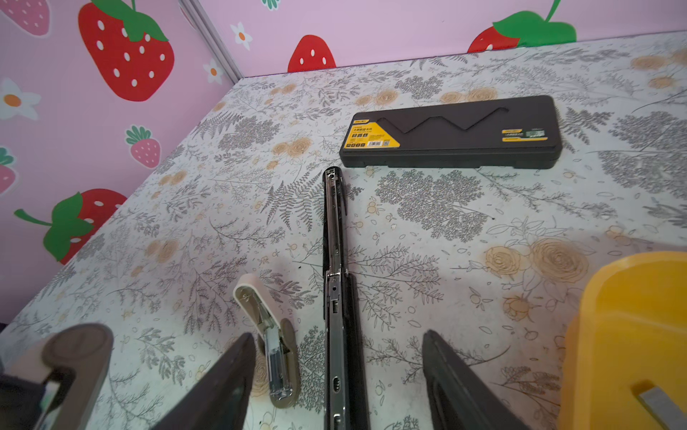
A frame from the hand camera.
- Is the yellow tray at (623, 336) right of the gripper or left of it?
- Right
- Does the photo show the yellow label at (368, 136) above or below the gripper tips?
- Above
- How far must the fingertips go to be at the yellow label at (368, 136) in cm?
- Roughly 28.6 centimetres
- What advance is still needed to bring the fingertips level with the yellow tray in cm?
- Roughly 4.7 centimetres
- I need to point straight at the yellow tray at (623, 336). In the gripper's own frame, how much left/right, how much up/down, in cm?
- Right: 19.7 centimetres, then down: 6.0 centimetres
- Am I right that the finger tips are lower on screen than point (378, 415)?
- No
